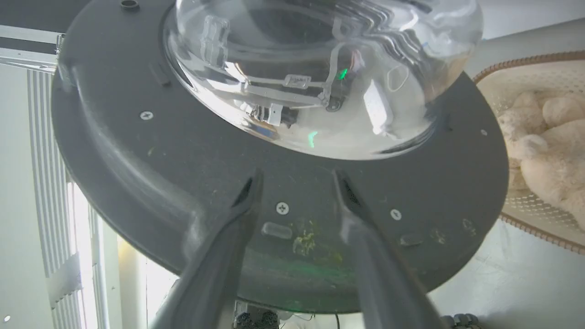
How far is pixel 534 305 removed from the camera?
1.226ft

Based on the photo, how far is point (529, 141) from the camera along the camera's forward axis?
308mm

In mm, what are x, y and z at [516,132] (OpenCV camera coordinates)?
(335, -44, 319)

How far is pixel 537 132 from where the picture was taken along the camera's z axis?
0.305m

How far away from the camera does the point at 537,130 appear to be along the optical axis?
306 mm

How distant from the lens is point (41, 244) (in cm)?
125.8

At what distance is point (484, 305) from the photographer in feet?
1.503

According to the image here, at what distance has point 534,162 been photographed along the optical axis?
0.312 metres

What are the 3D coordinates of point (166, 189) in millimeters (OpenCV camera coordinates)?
(-70, 15, 124)

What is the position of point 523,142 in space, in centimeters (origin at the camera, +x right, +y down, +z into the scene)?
(34.1, -2.8, 31.5)

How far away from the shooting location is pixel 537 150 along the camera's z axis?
304mm

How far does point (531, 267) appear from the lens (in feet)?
1.277
